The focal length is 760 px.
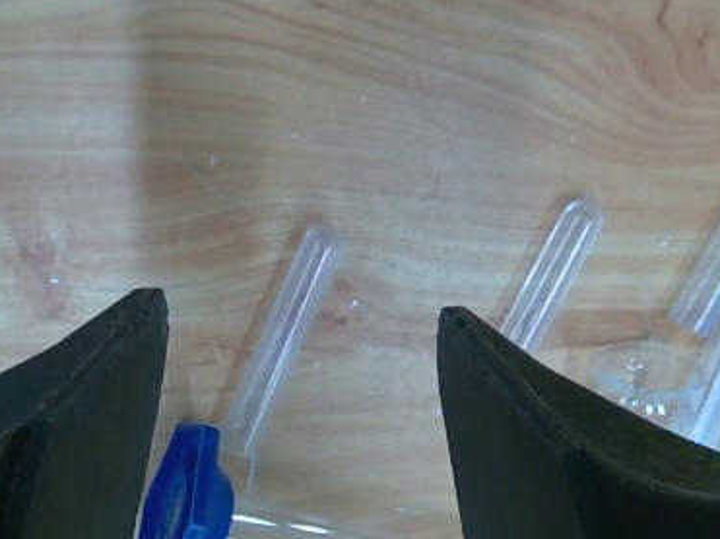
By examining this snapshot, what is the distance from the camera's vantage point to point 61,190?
215 millimetres

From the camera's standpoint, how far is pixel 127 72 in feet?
0.688

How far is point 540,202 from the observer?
0.807ft

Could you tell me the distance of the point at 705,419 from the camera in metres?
0.281

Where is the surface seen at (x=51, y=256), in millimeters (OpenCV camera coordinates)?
(-92, -4, 220)

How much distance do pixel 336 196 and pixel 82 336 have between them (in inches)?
5.00

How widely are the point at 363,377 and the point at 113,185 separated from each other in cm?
10.0

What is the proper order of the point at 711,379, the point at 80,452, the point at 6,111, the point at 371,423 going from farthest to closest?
the point at 711,379 > the point at 371,423 > the point at 6,111 > the point at 80,452

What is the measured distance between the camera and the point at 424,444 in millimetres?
262

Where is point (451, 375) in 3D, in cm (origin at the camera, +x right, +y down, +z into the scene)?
(1.6, 1.8, 13.5)

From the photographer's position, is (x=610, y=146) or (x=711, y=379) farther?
(x=711, y=379)

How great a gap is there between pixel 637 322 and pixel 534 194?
6.0 centimetres

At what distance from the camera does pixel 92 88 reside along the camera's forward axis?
0.209 metres

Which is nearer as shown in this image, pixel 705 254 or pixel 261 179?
pixel 261 179

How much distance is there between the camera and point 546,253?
25.1 cm

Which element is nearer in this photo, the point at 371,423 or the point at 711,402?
the point at 371,423

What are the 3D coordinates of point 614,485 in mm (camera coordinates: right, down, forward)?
(21, 18, 67)

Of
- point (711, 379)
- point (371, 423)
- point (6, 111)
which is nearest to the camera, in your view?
point (6, 111)

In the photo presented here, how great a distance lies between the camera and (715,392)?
0.913ft

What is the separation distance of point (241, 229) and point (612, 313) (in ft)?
0.418

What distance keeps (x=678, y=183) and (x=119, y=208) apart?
178mm

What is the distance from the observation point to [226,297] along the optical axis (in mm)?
234

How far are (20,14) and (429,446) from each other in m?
0.187
